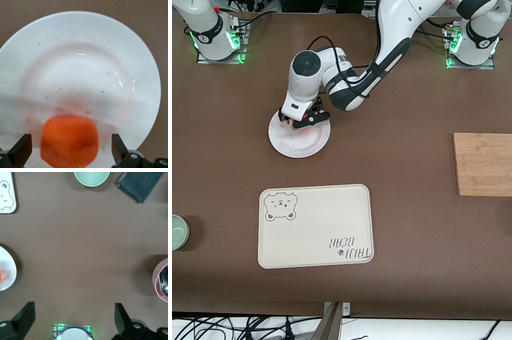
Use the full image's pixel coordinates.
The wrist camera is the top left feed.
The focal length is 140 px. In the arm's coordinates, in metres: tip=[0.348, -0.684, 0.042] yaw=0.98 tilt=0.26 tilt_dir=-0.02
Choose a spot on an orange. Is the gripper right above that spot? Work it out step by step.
Orange: at (69, 140)
Going straight down, the gripper lands at: (72, 136)
Gap right in the image ≈ -0.003 m
Gap up in the image ≈ 0.006 m (measured in the arm's xy plane; from this camera angle, the point appears below the landing spot)
Image right, in the arm's axes = (cos(yaw), sin(yaw)) = (cos(0.98), sin(0.98)) = (0.557, 0.830)
Image up, in the arm's axes = (-sin(yaw), cos(yaw)) = (-0.830, 0.557)
Move = gap right × image right + gap up × image up = -0.003 × (0.557, 0.830) + 0.006 × (-0.830, 0.557) = (-0.007, 0.001) m
Target = tip + move = (0.348, -0.684) + (-0.007, 0.001) = (0.341, -0.683) m
Length of the move = √((-0.007)² + 0.001²) = 0.007 m
Lined up (within 0.02 m)? 0.007 < 0.02, so yes
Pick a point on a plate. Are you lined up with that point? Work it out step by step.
Plate: at (72, 70)
Going straight down, the gripper lands at: (72, 136)
Gap right in the image ≈ 0.007 m
Gap up in the image ≈ 0.074 m
Image right, in the arm's axes = (cos(yaw), sin(yaw)) = (cos(0.98), sin(0.98)) = (0.557, 0.830)
Image up, in the arm's axes = (-sin(yaw), cos(yaw)) = (-0.830, 0.557)
Move = gap right × image right + gap up × image up = 0.007 × (0.557, 0.830) + 0.074 × (-0.830, 0.557) = (-0.058, 0.047) m
Target = tip + move = (0.348, -0.684) + (-0.058, 0.047) = (0.290, -0.637) m
Length of the move = √((-0.058)² + 0.047²) = 0.075 m
Lined up (within 0.02 m)? 0.075 ≥ 0.02, so no
